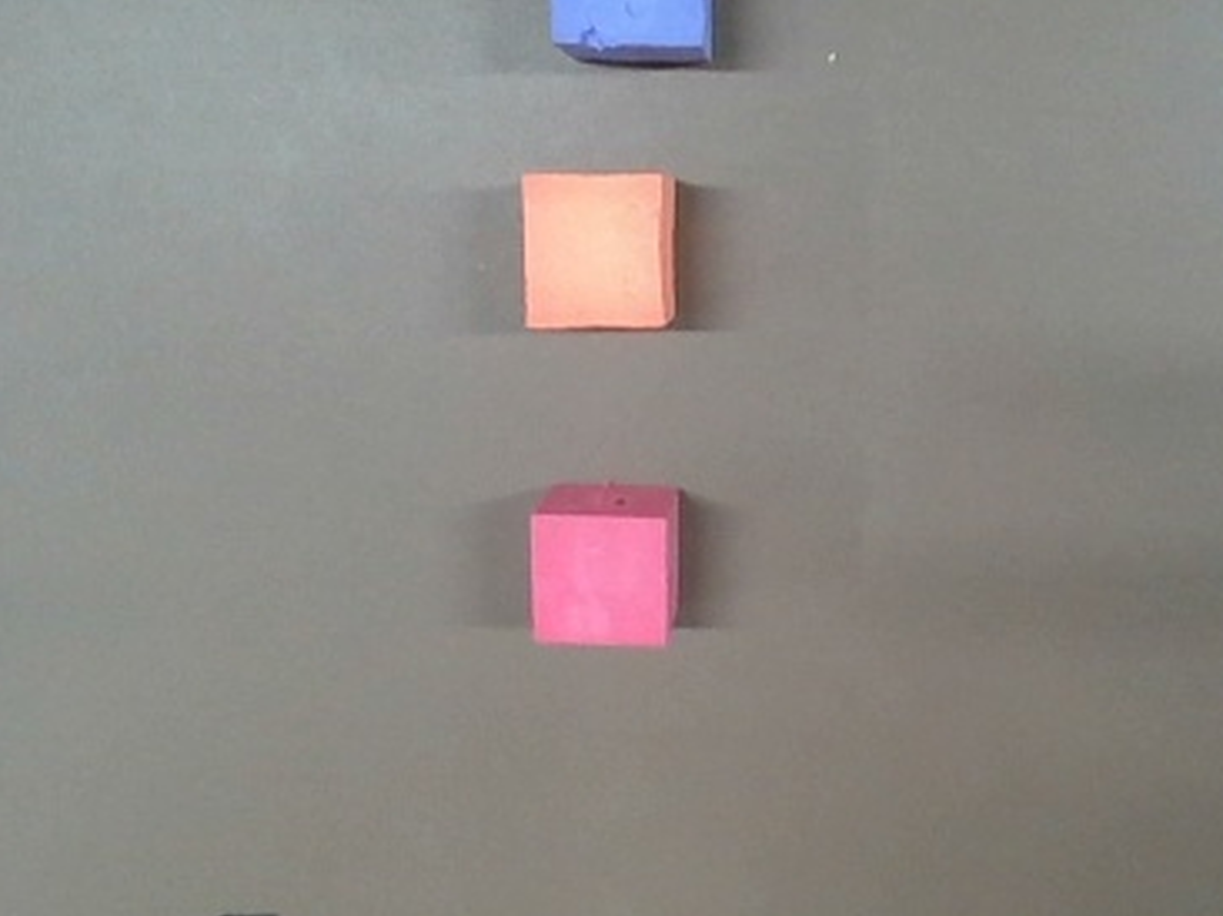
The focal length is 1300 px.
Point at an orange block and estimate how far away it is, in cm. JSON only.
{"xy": [593, 229], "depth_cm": 53.3}
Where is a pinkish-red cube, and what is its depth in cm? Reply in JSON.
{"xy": [599, 539], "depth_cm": 56.5}
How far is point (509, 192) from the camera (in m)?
0.59
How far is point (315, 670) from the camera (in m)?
0.64
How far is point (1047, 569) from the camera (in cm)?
62.3
